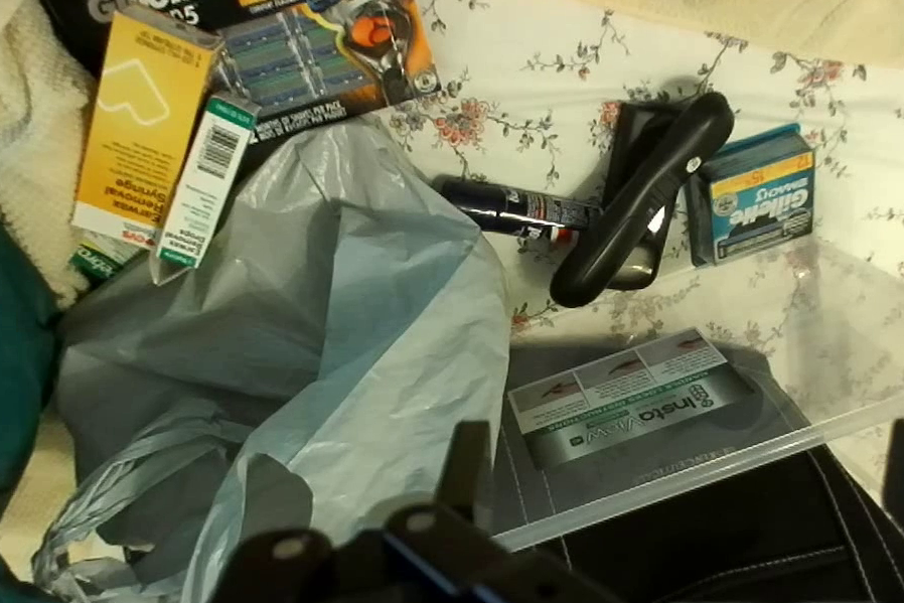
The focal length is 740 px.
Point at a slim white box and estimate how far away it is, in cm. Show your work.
Position in the image: (205, 181)
Endpoints: (170, 279), (237, 98)
Apparent size = sqrt((237 - 170)^2 + (279 - 98)^2) = 193 px
Actual size ≈ 12.4 cm
Distance from the camera = focal length * actual size / apparent size = 740 * 12.4 / 193 = 47.5 cm
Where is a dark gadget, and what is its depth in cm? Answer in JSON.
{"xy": [633, 143], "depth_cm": 56.0}
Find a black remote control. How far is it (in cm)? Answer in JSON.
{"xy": [645, 195], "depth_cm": 55.0}
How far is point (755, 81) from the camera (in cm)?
56.3
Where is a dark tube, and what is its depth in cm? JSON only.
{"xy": [513, 206], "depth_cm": 55.8}
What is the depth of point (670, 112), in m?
0.554
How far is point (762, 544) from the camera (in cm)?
55.6
